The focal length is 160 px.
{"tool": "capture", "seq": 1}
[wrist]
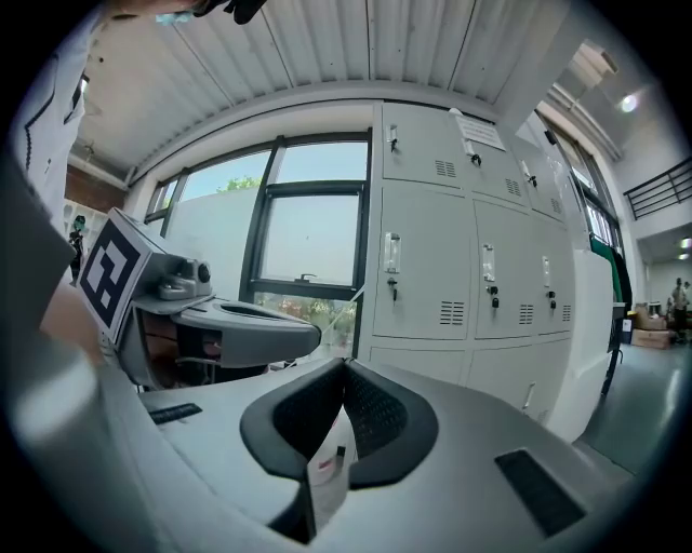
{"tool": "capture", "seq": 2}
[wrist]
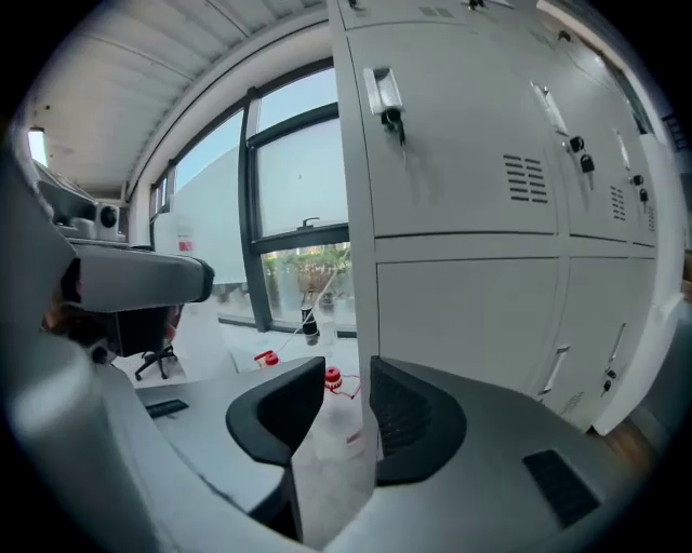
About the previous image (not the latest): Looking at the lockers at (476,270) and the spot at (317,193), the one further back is the spot at (317,193).
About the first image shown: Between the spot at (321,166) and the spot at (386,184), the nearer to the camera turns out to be the spot at (386,184).
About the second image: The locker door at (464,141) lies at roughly 13.5 cm from the camera.
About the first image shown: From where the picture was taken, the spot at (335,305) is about 116.1 cm away.
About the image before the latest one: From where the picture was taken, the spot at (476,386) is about 34.1 cm away.
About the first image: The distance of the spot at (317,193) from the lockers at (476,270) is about 121.7 cm.
